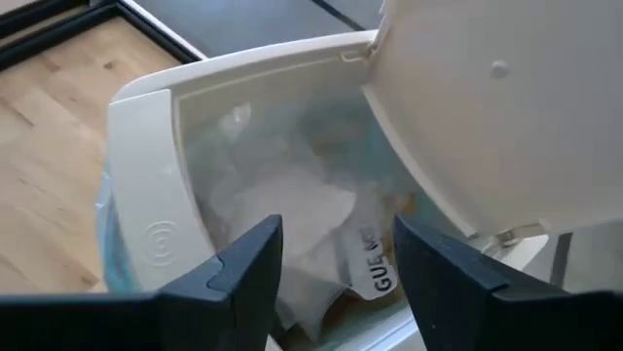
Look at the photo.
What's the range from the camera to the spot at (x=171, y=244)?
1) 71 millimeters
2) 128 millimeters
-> 2)
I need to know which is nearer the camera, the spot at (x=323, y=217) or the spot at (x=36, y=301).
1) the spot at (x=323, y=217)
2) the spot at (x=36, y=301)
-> 2)
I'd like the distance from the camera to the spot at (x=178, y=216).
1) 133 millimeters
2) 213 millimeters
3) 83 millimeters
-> 1)
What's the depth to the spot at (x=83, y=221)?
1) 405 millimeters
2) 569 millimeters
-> 1)
